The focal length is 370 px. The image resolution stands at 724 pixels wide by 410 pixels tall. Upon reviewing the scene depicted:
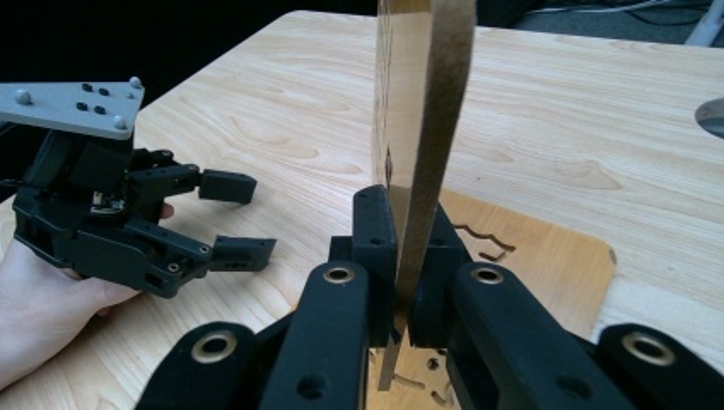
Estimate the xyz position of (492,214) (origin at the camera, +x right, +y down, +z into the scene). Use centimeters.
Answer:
(8.0, 0.6, 22.7)

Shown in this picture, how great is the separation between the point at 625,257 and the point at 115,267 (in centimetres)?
27.3

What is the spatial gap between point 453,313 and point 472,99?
0.911 feet

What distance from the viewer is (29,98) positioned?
160 mm

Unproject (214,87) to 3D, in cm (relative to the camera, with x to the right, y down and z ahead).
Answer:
(-18.4, -14.6, 46.4)

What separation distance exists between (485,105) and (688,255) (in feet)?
0.577

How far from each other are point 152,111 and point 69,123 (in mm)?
334

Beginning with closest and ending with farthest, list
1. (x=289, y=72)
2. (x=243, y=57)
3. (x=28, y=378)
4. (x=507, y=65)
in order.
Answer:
1. (x=28, y=378)
2. (x=507, y=65)
3. (x=289, y=72)
4. (x=243, y=57)

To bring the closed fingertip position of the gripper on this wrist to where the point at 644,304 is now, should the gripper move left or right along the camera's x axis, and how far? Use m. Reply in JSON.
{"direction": "right", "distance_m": 0.130}

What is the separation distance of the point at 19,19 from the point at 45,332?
0.597 metres

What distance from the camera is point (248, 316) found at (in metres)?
0.231

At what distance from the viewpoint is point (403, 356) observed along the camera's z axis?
0.184 meters

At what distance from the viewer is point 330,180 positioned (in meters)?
0.297

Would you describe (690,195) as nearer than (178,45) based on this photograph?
Yes

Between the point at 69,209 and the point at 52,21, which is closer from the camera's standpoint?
the point at 69,209

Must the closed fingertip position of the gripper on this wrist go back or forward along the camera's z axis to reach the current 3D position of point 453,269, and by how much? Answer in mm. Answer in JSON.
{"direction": "back", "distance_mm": 31}

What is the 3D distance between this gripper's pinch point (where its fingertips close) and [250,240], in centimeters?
14.7

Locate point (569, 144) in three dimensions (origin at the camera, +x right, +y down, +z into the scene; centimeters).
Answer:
(14.7, -4.3, 26.0)

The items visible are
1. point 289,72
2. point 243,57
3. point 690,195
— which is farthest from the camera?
point 243,57

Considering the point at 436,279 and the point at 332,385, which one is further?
the point at 436,279

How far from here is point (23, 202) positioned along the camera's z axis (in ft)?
0.607

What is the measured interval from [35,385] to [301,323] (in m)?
0.277

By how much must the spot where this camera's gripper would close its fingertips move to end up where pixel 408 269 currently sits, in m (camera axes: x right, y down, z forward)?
(0.001, 0.006, -0.039)

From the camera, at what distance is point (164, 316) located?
0.246 metres

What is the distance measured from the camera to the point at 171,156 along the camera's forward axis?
0.891 ft

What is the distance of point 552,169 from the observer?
249mm

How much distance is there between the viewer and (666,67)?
0.948 ft
